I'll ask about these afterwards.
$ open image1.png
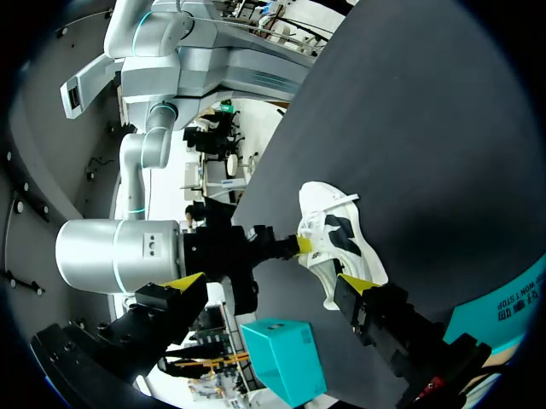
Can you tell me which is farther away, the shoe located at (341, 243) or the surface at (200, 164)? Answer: The surface at (200, 164), I'd say.
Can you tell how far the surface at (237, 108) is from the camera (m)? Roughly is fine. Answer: Depth: 3.82m.
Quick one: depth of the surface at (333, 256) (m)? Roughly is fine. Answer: 0.28m from the camera.
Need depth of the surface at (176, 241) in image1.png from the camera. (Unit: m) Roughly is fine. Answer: 0.18m from the camera.
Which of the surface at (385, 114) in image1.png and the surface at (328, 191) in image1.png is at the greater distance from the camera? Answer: That's the surface at (328, 191) in image1.png.
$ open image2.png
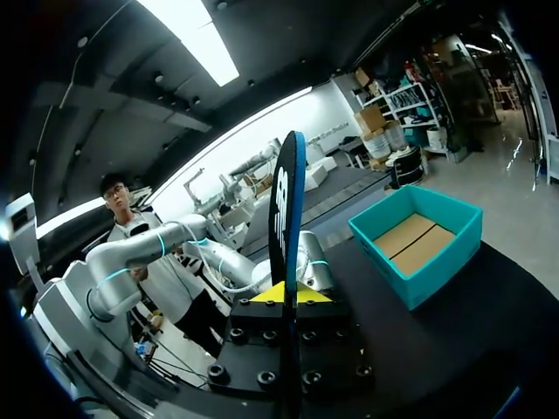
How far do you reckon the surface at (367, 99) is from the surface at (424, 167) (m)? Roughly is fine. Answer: About 3.66m, straight-line.
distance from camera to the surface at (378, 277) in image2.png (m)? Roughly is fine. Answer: Roughly 0.51m from the viewpoint.
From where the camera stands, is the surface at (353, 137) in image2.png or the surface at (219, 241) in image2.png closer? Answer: The surface at (219, 241) in image2.png is nearer the lens.
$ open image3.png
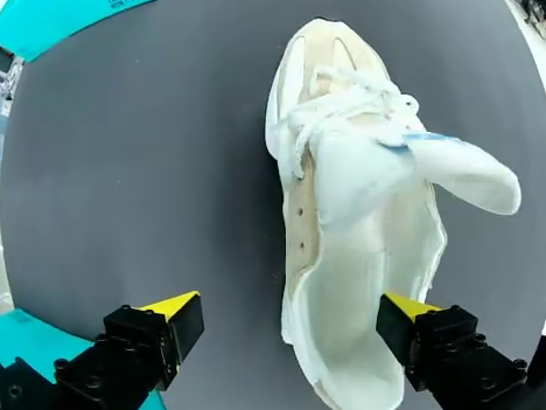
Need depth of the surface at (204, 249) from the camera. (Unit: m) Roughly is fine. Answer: 0.21m or so.
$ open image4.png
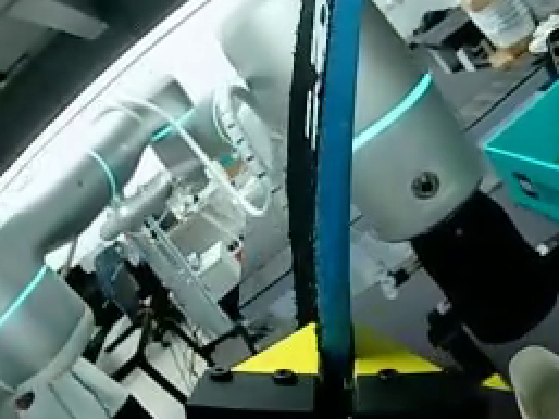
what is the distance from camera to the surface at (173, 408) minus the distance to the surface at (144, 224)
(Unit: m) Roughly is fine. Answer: Looks like 0.80m.
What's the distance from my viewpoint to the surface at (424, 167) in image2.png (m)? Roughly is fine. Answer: Looks like 1.31m.
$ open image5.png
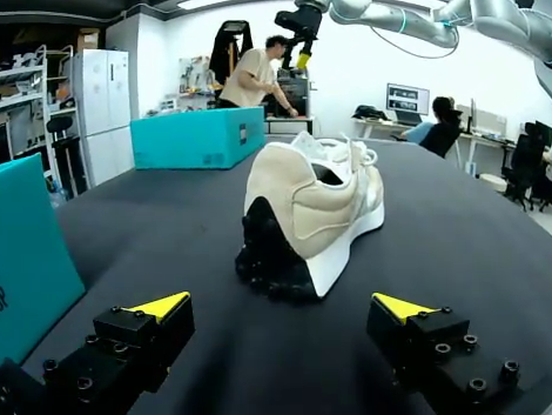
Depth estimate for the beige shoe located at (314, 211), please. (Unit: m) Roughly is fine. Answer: Close to 0.18m.
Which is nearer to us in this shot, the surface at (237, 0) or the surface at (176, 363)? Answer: The surface at (176, 363), it seems.
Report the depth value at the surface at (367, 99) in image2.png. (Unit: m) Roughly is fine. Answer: I'd estimate 3.78m.
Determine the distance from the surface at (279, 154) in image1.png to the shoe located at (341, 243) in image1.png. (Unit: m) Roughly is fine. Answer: About 0.41m apart.
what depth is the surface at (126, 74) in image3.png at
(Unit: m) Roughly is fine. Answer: The depth is 0.21m.
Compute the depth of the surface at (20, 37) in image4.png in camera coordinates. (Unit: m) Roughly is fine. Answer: About 4.12m from the camera.
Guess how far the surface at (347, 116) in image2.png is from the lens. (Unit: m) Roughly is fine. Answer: 4.19m.
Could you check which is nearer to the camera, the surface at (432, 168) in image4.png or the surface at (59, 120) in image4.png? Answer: Going with the surface at (432, 168) in image4.png.
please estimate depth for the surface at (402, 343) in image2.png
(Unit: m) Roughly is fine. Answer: The surface at (402, 343) in image2.png sits about 0.29m away.
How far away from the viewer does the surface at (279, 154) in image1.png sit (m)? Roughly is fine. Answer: Somewhere near 0.61m.
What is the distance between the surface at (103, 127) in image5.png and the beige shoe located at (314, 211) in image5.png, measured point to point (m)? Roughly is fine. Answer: About 3.29m, straight-line.
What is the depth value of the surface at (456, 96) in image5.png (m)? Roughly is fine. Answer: Its depth is about 2.48m.
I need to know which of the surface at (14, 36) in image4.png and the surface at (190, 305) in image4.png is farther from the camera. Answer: The surface at (14, 36) in image4.png.
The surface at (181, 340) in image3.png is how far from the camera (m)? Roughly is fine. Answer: It's 0.09m away.
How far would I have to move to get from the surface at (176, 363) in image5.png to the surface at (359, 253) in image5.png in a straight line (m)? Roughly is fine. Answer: Around 0.21m, point to point.
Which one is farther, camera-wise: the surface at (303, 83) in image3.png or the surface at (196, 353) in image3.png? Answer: The surface at (196, 353) in image3.png, it's more distant.
